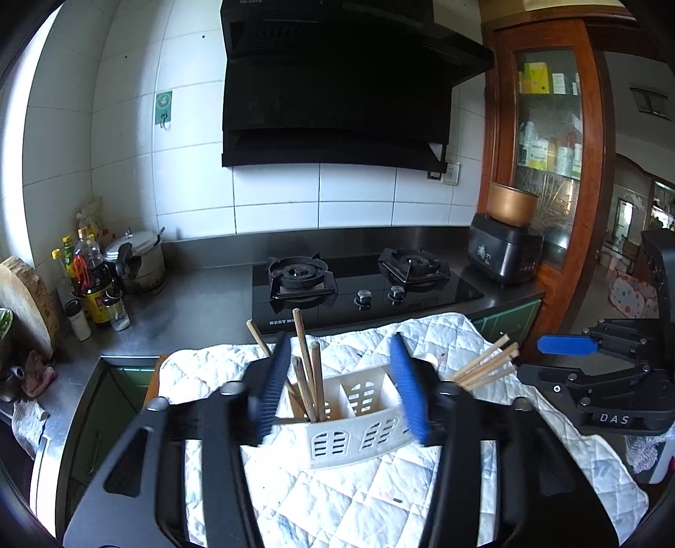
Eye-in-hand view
Can you tell how far pixel (450, 268) is from the camera? Tell me briefly.
=> 99 cm or so.
Tell me how far into the scene pixel (330, 66) sits, measured from the camera. Tell me briefly.
=> Looks like 68 cm.
Need depth of pixel (159, 114) from the camera. Tell me briefly.
=> Looks like 64 cm.
